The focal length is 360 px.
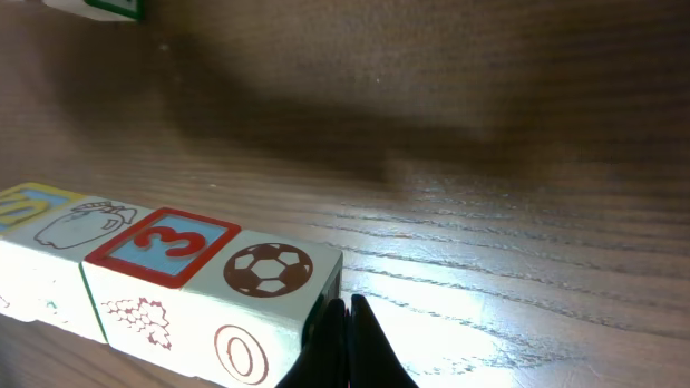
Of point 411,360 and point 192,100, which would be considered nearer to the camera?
point 411,360

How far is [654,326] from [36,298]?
196mm

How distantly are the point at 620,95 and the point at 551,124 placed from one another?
0.067ft

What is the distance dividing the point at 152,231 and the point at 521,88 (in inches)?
5.08

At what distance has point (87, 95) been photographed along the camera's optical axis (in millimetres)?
212

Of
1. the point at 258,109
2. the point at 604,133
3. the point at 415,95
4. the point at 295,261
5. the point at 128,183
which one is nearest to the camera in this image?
the point at 295,261

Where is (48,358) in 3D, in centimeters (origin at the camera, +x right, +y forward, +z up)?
(-23.4, 27.8, -13.0)

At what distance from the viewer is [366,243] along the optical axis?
156 mm

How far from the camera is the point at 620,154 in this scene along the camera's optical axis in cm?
11.7

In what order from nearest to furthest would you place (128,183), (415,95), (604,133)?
(604,133) < (415,95) < (128,183)

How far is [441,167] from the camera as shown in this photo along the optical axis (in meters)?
0.139

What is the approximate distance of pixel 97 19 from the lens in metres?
0.181

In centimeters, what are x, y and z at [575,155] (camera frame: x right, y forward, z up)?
(7.7, 12.2, 1.3)

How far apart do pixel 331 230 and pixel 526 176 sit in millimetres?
81

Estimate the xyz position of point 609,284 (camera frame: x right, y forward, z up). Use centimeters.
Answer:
(9.0, 12.3, -3.1)

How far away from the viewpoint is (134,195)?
0.684 feet

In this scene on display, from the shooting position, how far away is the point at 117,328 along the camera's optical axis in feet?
0.320

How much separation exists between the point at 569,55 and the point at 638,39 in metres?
0.018

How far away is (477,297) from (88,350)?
0.890 feet

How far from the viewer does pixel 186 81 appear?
0.181m

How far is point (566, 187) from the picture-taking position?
12.4cm

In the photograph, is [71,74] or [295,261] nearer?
[295,261]

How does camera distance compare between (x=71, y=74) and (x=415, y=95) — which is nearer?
(x=415, y=95)
